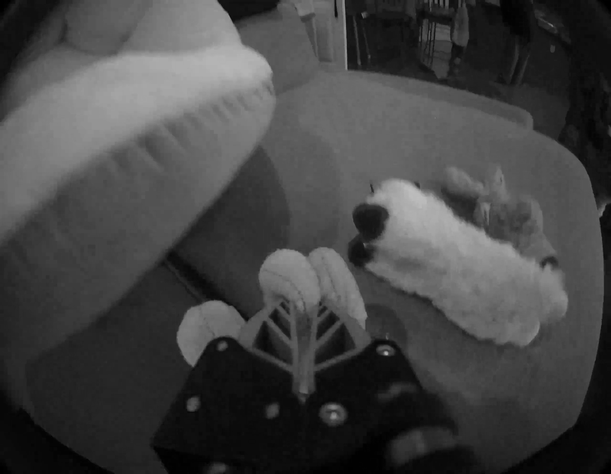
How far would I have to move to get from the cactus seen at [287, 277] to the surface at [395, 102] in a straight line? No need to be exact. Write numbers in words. Four hundred twenty-seven millimetres.
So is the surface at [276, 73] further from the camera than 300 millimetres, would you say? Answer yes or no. Yes.
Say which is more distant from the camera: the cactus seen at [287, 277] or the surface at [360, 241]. The surface at [360, 241].
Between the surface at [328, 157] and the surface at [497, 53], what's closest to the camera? The surface at [328, 157].
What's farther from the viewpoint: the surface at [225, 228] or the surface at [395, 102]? The surface at [395, 102].
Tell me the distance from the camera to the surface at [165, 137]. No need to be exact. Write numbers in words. One hundred ten millimetres.
